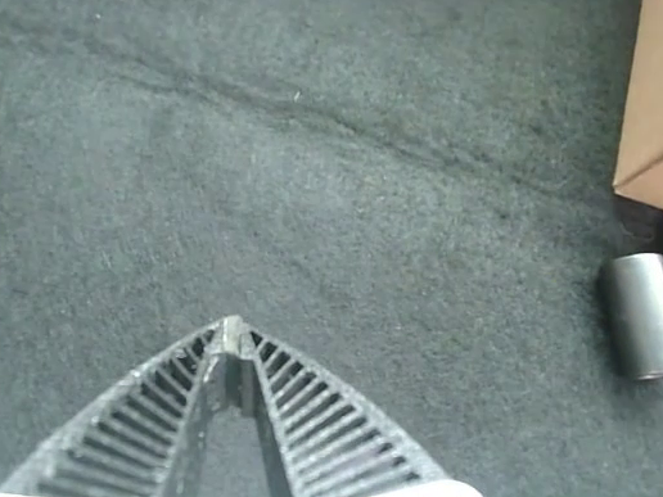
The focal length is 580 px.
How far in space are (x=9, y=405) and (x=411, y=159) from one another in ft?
0.434

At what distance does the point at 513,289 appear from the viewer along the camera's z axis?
17.6 cm

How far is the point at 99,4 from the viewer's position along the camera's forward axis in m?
0.185

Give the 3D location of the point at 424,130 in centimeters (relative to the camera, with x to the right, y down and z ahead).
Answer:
(3.0, -3.8, 18.9)

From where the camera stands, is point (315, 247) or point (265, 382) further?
point (315, 247)

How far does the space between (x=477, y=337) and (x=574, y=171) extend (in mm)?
67

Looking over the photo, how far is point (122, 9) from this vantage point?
0.186 meters

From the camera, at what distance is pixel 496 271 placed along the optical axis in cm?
17.7

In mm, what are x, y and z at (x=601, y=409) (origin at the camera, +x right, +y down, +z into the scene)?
(74, 44, 169)

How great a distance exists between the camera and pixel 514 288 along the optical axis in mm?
176

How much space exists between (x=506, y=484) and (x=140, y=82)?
156 millimetres

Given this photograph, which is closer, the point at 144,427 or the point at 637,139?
the point at 144,427

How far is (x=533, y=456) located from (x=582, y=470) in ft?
0.045

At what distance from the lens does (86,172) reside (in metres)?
0.165

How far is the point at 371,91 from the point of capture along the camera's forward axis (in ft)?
0.628

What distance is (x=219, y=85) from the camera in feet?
0.599

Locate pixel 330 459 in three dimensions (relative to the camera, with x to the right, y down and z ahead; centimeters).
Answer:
(0.0, 3.1, 8.7)

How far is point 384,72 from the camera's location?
19.5cm

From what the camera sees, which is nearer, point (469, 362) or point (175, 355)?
point (175, 355)

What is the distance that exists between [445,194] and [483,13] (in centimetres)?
7.4

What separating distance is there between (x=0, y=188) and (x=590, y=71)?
194mm
